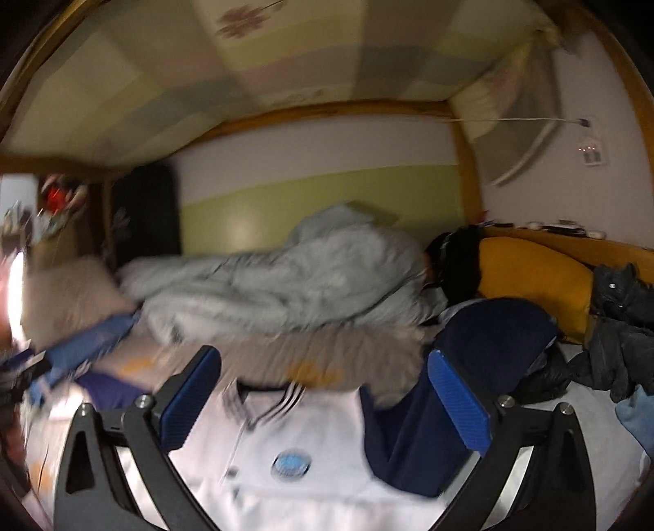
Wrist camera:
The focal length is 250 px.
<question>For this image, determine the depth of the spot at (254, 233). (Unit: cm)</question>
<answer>Estimated at 113.0 cm.</answer>
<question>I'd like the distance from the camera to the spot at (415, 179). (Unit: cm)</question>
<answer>About 107.5 cm.</answer>
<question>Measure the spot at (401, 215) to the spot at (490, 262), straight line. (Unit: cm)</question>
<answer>It comes to 49.8 cm.</answer>
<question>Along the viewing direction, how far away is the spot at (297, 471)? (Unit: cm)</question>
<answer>Roughly 28.6 cm.</answer>
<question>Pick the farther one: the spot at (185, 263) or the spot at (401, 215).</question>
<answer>The spot at (401, 215) is deeper.</answer>
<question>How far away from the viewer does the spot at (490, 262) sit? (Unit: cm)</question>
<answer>Roughly 72.2 cm.</answer>
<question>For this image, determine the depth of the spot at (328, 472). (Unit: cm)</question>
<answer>The spot at (328, 472) sits about 28.0 cm away.</answer>
